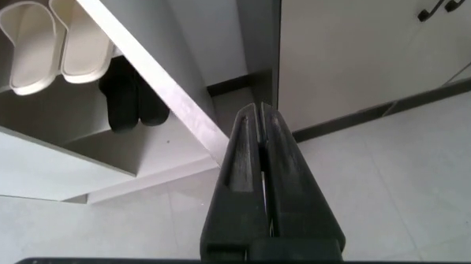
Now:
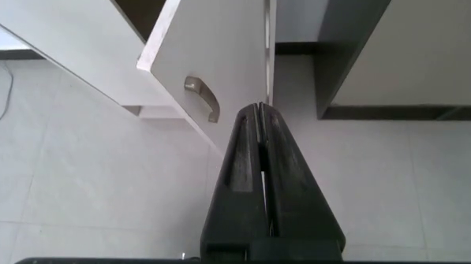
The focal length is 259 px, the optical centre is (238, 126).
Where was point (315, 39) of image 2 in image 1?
[246, 73]
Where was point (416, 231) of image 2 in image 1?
[401, 233]
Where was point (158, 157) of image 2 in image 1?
[119, 240]
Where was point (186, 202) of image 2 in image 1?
out of view
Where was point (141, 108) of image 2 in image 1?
[88, 195]
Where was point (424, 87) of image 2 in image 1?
[356, 96]
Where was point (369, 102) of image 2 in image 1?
[312, 122]
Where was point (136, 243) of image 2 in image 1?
out of view
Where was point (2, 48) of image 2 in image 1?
out of view
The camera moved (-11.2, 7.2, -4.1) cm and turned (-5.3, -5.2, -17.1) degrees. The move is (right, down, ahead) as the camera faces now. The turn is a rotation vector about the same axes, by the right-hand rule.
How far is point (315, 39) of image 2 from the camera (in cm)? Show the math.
Match in image 1: (246, 73)
Lens distortion: small
Without the rotation = (246, 73) rotated by (5.3, 5.2, 17.1) degrees = (289, 56)
Shift in x = 289 - 315 = -26 px
Pixels from centre = 289 - 238 = 51 px
Depth = (focal length × move right - pixels from centre × move ahead) / shift = (259 × (-11.2) - 51 × (-4.1)) / (-26) = (-2900.8 - (-209.1)) / (-26) = -2691.7 / (-26) = 103.5 cm
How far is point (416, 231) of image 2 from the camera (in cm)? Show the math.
Match in image 1: (401, 233)
Lens distortion: small
Without the rotation = (401, 233) rotated by (5.3, 5.2, 17.1) degrees = (391, 258)
Shift in y = 258 - 231 = 27 px
Pixels from centre = 258 - 126 = 132 px
Depth = (focal length × move down - pixels from centre × move ahead) / shift = (259 × 7.2 - 132 × (-4.1)) / 27 = (1864.8 - (-541.2)) / 27 = 2406 / 27 = 89.1 cm
